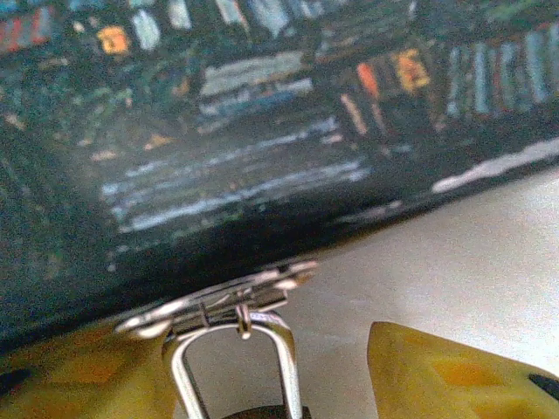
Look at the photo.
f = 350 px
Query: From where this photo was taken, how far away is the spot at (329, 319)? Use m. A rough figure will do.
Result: 0.11 metres
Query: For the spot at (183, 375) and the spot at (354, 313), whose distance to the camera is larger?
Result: The spot at (354, 313)
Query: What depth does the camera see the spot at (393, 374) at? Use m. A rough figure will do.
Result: 0.07 metres
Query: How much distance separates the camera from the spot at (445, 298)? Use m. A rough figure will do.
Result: 0.11 metres
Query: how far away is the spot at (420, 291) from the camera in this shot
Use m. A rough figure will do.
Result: 0.12 metres
